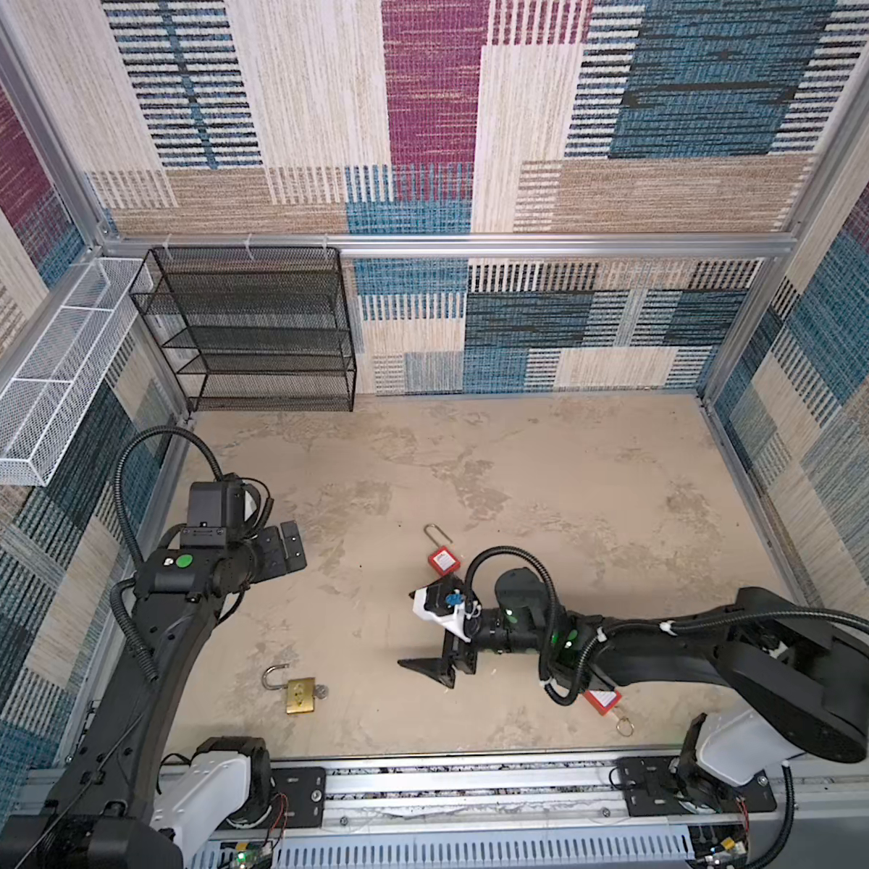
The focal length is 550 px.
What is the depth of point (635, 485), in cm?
109.2
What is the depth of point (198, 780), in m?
0.562
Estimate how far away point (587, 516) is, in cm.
104.5
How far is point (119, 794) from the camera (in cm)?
39.2
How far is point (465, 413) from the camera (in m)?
1.214
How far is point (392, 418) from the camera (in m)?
1.204
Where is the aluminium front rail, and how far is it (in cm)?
(389, 806), 73.5 cm
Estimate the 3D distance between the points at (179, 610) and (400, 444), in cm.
69.3
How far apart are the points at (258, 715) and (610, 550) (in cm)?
64.3
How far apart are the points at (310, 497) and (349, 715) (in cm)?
41.5
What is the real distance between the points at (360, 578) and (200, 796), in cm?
45.2
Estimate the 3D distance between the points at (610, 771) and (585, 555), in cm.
35.0
